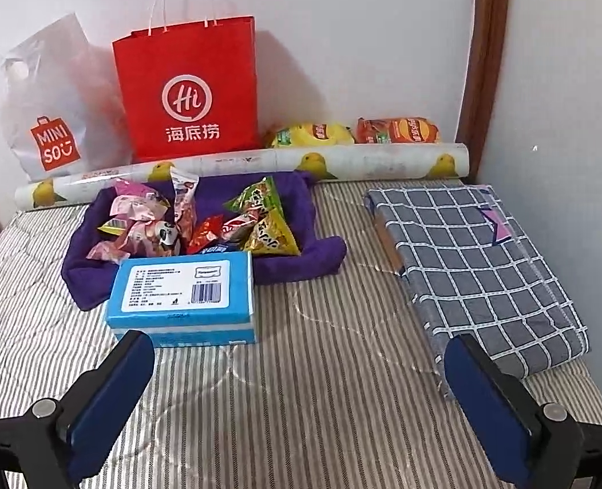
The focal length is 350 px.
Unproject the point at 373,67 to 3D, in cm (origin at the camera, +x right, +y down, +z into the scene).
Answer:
(14.7, -35.6, 63.5)

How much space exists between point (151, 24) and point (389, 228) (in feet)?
1.809

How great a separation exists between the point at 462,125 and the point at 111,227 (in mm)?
745

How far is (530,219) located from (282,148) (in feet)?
1.635

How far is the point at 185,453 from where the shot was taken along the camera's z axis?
0.883 ft

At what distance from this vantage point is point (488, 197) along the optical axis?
1.705ft

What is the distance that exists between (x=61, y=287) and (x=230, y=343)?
10.71 inches

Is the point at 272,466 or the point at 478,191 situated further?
the point at 478,191

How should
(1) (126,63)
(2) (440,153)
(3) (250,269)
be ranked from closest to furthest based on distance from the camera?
(3) (250,269) → (1) (126,63) → (2) (440,153)

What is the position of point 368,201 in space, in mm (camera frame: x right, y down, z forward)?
(107, -68, 552)

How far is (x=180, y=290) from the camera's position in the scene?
0.343m

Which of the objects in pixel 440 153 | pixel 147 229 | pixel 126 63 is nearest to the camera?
pixel 147 229

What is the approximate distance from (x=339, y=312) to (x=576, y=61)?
1.817 ft

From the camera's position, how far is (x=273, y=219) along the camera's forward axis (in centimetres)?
42.9

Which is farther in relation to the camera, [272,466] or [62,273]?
[62,273]

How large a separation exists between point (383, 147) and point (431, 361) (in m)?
0.380

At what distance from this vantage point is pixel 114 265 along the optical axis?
443 millimetres

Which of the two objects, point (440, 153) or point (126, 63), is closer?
point (126, 63)

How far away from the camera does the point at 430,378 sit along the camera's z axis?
1.081ft

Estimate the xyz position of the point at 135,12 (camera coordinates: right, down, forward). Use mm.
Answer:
(-307, -425, 494)

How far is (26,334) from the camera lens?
0.345 metres

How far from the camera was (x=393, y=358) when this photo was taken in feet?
1.149

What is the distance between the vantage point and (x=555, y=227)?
1.708 ft
